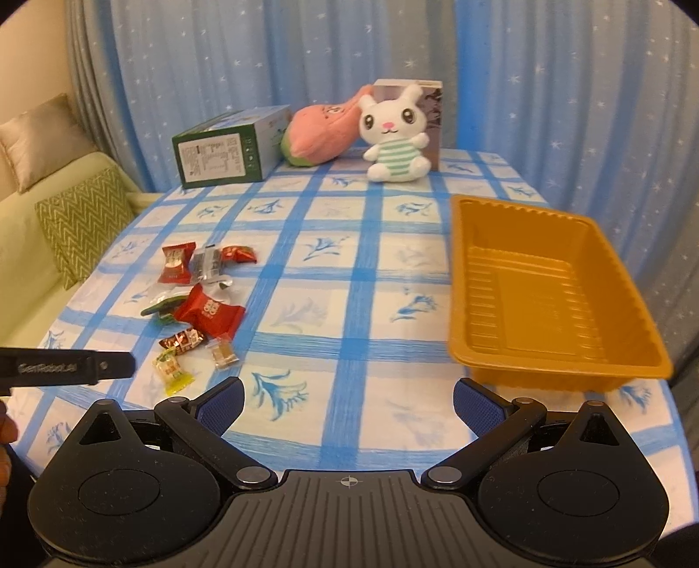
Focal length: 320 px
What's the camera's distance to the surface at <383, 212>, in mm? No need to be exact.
Approximately 496 mm
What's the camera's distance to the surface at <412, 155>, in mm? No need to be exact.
Approximately 537 mm
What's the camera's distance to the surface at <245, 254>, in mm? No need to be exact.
Approximately 417 mm
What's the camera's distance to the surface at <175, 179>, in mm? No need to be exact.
Approximately 1216 mm
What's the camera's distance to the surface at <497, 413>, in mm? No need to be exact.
Approximately 92 mm
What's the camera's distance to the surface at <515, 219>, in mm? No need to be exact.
Approximately 386 mm
